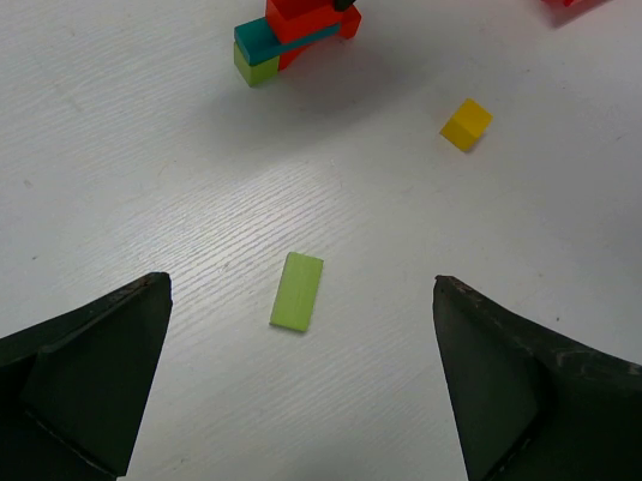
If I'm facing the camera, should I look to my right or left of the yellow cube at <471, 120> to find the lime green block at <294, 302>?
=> right
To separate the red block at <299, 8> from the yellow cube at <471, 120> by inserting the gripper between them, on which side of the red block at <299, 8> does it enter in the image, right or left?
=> right
